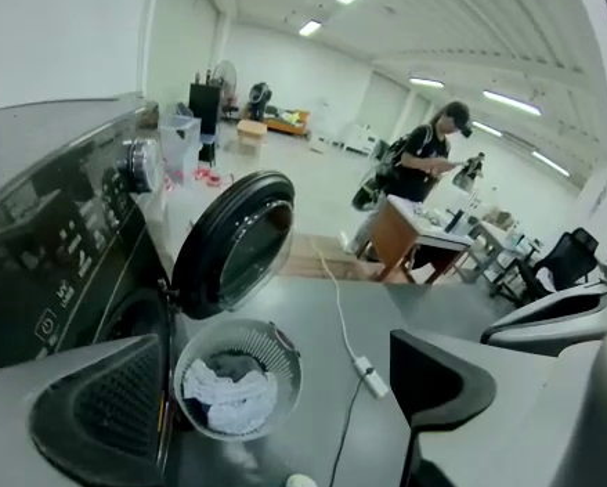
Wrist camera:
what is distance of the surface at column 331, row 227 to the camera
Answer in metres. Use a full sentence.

The distance between the lens and the surface at column 331, row 227 is 2.29 metres.

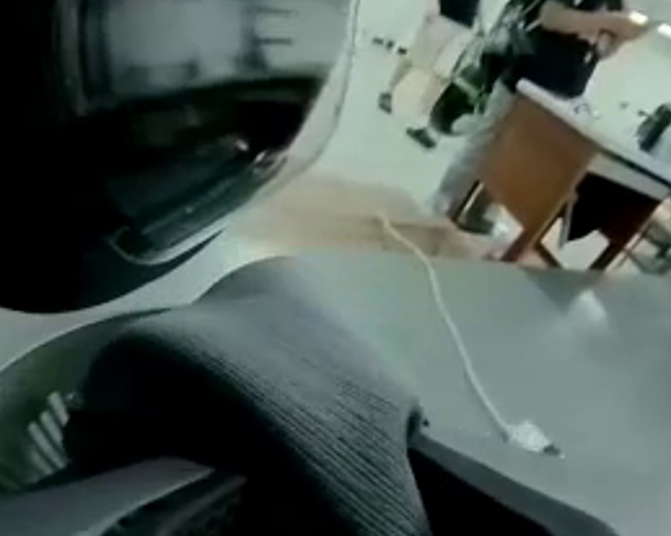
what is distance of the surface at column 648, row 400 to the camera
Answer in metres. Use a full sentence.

The distance between the lens and the surface at column 648, row 400 is 0.86 metres.

